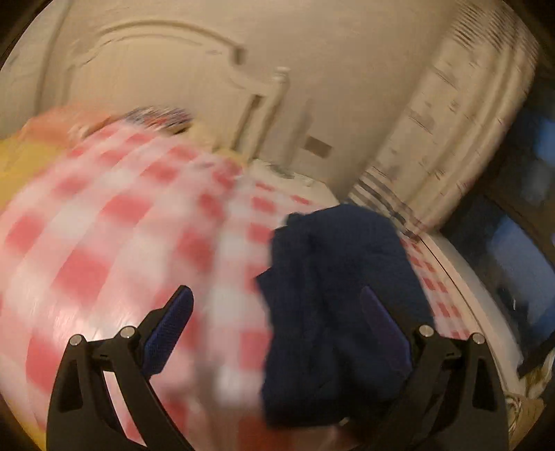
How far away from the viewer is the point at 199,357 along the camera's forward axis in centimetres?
18.0

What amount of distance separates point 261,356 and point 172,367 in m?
0.106

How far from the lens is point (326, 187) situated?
4.361ft

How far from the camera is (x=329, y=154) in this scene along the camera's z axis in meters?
1.272

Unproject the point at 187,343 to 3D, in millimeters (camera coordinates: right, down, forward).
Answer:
(-89, 116, 180)

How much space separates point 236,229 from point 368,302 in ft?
1.031

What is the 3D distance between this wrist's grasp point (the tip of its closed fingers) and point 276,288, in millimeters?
165

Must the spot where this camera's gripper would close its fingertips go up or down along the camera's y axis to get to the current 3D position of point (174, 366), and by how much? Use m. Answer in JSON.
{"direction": "down", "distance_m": 0.095}

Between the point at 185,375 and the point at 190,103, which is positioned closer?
the point at 185,375

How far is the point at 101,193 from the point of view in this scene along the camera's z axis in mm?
227

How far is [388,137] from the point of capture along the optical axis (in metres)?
1.020

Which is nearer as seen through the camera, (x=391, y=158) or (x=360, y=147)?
(x=391, y=158)

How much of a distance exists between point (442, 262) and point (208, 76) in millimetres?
1418

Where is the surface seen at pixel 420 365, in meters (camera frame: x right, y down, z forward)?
(0.047, 0.045, 0.047)

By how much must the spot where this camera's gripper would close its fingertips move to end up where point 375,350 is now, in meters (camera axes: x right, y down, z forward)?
(0.100, 0.088, 0.043)

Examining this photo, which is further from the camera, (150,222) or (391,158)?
(391,158)

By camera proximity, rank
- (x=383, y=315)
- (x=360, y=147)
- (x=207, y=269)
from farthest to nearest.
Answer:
(x=360, y=147) → (x=207, y=269) → (x=383, y=315)

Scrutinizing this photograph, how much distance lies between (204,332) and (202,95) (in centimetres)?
115.8

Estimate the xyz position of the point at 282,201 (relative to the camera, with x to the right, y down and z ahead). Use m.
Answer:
(0.015, -0.069, 0.553)

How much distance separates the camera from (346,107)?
43.08 inches

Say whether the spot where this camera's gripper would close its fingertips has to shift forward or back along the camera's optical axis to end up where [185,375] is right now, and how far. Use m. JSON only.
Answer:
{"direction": "forward", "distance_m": 0.023}

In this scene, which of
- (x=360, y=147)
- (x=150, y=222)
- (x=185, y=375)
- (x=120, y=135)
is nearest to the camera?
(x=185, y=375)

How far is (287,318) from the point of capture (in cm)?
25.1

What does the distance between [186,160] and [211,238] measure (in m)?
0.192

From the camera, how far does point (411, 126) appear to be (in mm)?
904

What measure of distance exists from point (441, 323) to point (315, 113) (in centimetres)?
118.6

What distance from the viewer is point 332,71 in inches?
37.63
